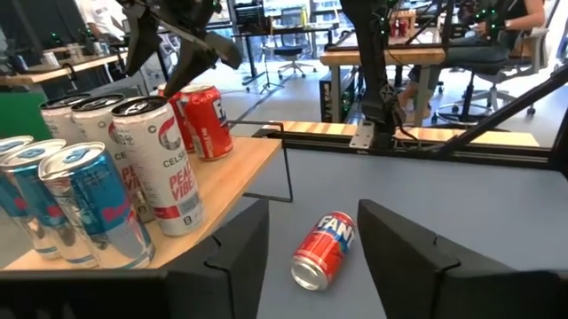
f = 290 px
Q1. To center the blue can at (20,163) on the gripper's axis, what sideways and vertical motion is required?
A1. 23.2 cm to the left, 2.7 cm down

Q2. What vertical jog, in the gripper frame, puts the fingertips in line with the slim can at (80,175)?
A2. 3.2 cm down

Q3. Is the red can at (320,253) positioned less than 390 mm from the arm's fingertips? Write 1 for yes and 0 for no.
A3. 1

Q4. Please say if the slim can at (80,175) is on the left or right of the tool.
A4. Left

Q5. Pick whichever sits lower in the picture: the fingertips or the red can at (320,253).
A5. The red can at (320,253)

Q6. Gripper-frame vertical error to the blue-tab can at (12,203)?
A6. 7.6 cm down

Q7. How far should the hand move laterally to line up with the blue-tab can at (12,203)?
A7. 27.4 cm to the left

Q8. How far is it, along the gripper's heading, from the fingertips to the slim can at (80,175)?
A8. 11.1 cm

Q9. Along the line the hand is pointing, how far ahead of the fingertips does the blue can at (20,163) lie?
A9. 12.4 cm

